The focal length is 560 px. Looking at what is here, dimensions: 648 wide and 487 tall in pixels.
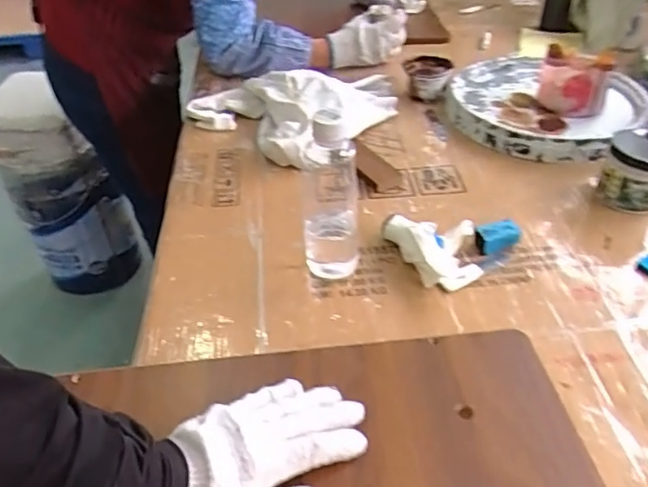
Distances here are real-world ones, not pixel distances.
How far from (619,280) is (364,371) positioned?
0.997 ft

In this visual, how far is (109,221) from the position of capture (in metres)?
1.59

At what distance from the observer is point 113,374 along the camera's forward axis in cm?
51.1

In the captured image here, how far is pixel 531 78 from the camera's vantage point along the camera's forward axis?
869mm

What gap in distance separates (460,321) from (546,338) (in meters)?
0.08

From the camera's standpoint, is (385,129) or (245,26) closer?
(385,129)

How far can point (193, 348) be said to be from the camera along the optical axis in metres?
0.54

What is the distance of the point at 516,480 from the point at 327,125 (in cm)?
31.9

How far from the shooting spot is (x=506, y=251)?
0.62 meters

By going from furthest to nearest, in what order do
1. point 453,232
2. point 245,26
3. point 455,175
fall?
point 245,26, point 455,175, point 453,232

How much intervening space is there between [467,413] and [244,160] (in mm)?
481

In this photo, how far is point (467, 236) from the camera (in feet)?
2.05

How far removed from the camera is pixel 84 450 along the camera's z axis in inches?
12.68

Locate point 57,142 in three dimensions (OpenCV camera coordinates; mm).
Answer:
(-631, -238, 1358)

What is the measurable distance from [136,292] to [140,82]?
0.81 metres

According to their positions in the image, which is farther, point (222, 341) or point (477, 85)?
point (477, 85)

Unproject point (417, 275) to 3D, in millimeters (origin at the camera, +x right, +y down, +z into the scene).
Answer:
(100, 34, 597)

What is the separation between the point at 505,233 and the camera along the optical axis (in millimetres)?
615

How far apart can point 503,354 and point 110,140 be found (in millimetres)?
930

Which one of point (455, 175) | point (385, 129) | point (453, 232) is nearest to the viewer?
point (453, 232)

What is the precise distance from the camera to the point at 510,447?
1.426 feet

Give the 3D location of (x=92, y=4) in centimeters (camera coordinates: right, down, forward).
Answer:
(-39.8, -41.1, 98.3)

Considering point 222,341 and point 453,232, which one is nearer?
point 222,341
